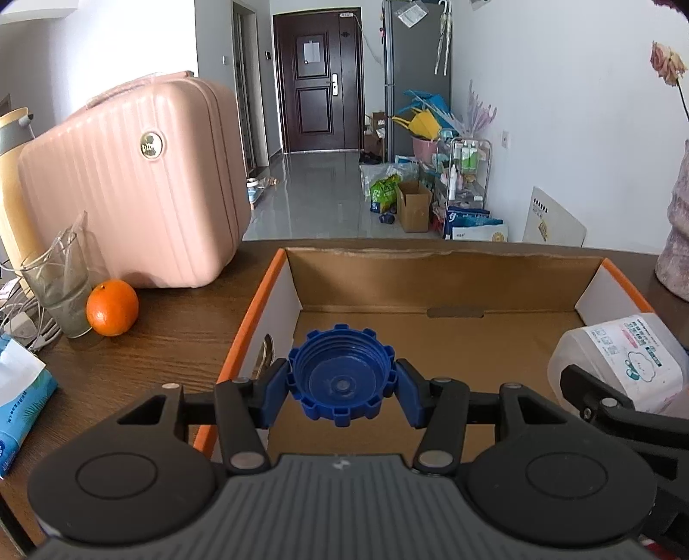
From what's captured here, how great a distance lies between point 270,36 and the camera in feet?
10.678

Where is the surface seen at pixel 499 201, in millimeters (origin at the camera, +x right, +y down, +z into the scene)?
(870, -473, 1591)

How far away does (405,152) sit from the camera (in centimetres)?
260.1

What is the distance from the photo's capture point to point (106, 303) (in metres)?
0.267

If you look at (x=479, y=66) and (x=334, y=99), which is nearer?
(x=479, y=66)

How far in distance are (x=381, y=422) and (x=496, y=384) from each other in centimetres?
10.0

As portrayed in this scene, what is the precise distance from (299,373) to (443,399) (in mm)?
75

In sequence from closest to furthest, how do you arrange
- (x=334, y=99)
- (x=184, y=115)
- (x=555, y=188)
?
(x=184, y=115)
(x=555, y=188)
(x=334, y=99)

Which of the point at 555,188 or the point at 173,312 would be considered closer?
the point at 173,312

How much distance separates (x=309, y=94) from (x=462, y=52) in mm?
2578

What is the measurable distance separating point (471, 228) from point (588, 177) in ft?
2.425

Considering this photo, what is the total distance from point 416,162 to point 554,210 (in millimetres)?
1583

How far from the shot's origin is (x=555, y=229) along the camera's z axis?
1.029 meters

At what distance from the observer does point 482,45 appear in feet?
4.748

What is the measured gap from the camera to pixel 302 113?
400.3 cm

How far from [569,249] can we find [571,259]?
0.193 meters

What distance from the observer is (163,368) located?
0.845ft

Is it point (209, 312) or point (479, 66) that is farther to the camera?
point (479, 66)

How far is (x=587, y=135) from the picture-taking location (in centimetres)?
75.9

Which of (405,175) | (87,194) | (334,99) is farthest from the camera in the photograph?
(334,99)

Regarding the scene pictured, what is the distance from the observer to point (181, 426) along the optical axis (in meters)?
0.076

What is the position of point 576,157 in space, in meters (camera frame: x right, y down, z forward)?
(0.832, -0.462, 0.850)

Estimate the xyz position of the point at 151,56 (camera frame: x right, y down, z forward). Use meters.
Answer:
(-1.526, -1.849, 1.732)
